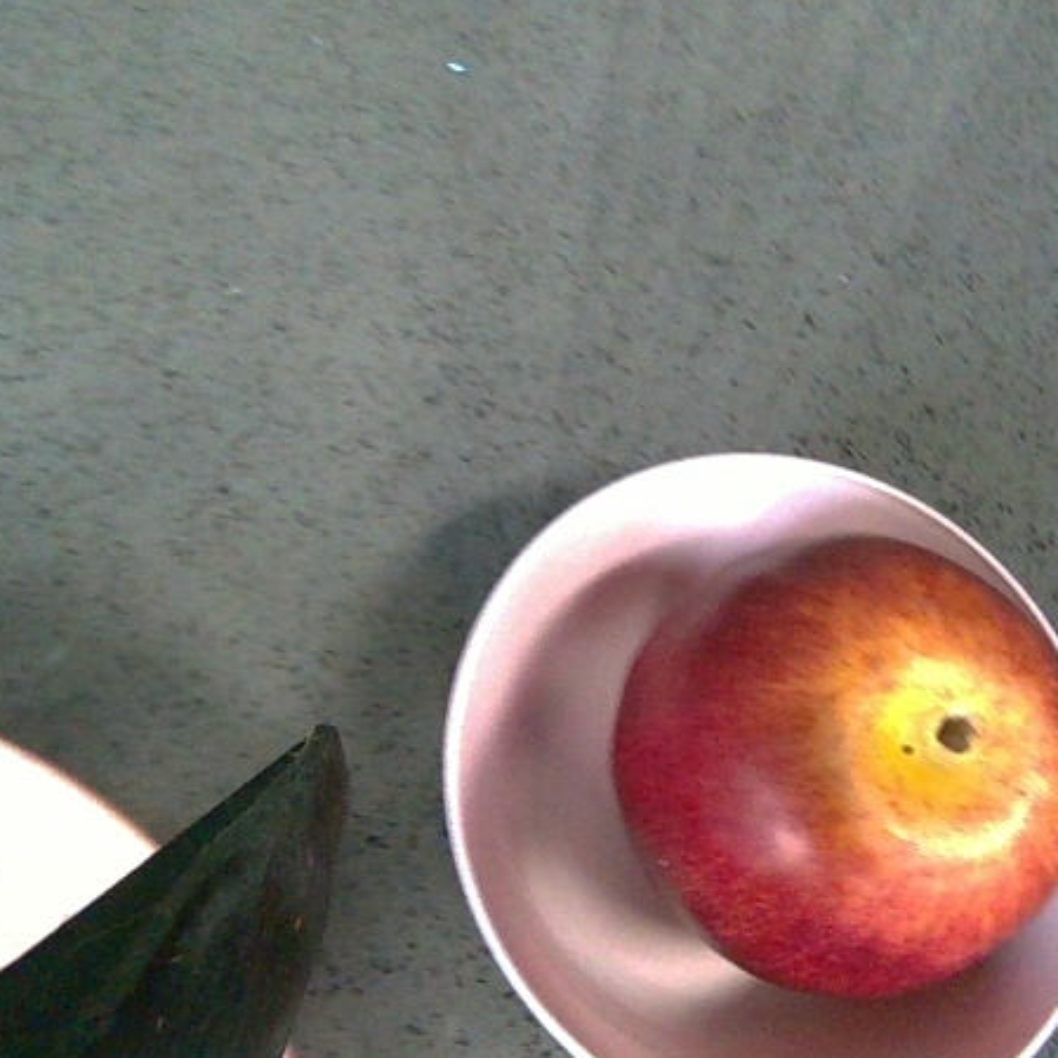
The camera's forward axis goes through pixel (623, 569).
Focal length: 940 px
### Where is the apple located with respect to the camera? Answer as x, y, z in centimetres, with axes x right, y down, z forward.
(3.3, 2.4, 13.5)

